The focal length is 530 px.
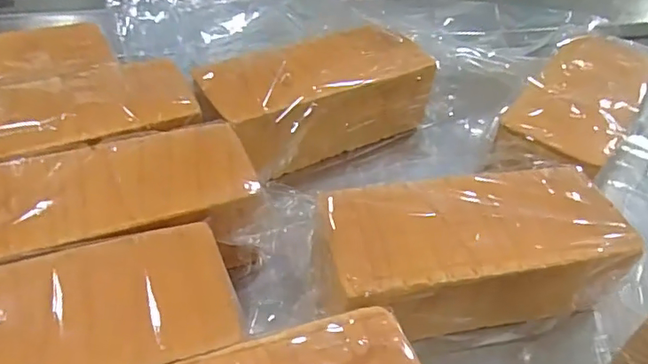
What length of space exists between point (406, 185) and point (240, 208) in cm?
19.4

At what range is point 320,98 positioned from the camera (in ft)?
2.380

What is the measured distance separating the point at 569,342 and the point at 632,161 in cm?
38.5

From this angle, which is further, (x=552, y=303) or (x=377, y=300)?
(x=552, y=303)

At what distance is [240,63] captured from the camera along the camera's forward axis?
75.5 cm

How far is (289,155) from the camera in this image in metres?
0.756

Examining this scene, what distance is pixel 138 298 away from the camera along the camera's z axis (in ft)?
1.557

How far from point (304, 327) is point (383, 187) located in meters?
0.203

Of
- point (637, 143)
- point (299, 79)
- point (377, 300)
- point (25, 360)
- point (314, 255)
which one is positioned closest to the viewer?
point (25, 360)

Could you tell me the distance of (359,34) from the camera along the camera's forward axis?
845 mm

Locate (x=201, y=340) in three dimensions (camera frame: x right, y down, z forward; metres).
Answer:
(-0.106, 0.137, 0.460)

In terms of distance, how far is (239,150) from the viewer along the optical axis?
25.19 inches

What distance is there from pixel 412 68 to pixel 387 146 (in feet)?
0.426

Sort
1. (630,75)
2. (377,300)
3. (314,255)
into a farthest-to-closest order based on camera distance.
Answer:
(630,75)
(314,255)
(377,300)

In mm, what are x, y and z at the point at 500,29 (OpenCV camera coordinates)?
(354, -306, 1070)

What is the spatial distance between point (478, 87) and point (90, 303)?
707 millimetres

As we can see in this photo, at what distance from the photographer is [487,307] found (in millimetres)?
575

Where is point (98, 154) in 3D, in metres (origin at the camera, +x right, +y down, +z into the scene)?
(-0.255, -0.031, 0.605)

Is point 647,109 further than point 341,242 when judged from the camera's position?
Yes

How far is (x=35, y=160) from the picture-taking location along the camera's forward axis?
583mm

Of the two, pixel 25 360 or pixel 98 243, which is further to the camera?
pixel 98 243

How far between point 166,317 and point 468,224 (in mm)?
329

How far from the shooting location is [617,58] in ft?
2.689
